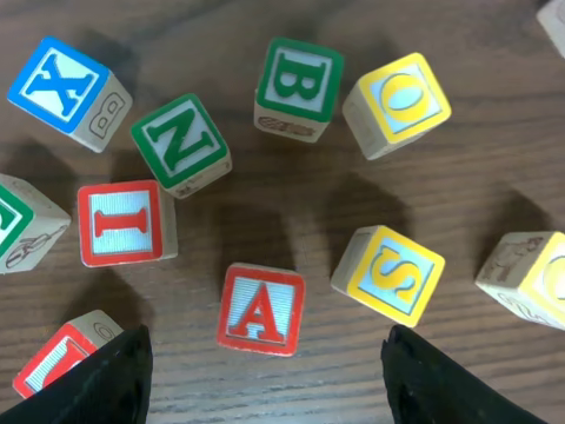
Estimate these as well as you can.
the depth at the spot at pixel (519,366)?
17.9 cm
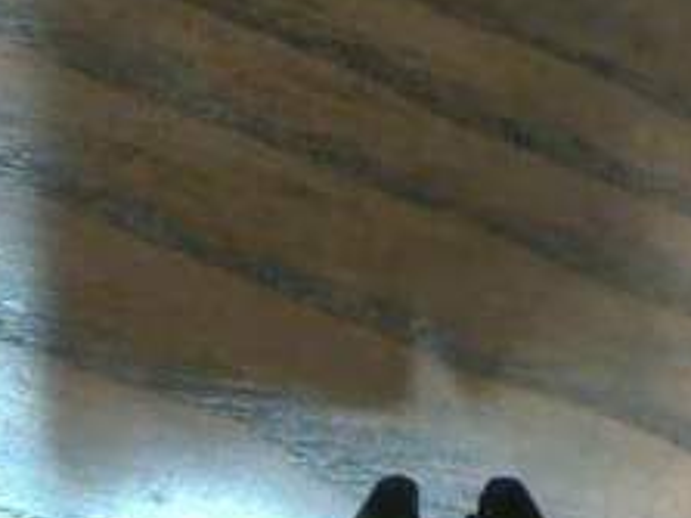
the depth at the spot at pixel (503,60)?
10.3 cm
